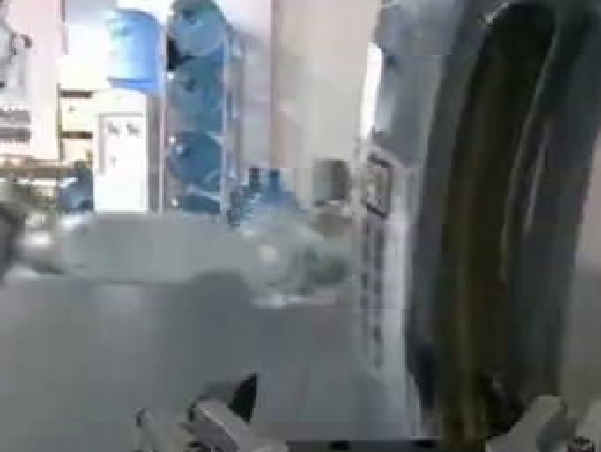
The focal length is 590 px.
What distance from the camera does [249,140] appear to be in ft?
10.429

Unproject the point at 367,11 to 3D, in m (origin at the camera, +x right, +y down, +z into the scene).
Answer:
(0.352, -1.105, 3.045)

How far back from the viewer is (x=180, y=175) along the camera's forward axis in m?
2.984

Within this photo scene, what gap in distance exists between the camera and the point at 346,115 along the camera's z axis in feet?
10.209

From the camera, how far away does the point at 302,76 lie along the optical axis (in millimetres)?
3122

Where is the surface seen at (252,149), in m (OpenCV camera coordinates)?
(-0.248, -0.408, 3.184)

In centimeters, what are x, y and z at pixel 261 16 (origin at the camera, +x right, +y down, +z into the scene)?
(-19.5, -108.3, 310.4)

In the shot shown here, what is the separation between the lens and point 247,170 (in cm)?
319.2

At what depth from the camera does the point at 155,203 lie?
299.7cm

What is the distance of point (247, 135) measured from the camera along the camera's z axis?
10.424ft

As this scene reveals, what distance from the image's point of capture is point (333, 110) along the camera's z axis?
311.8cm

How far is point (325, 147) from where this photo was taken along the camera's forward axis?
314.4 cm
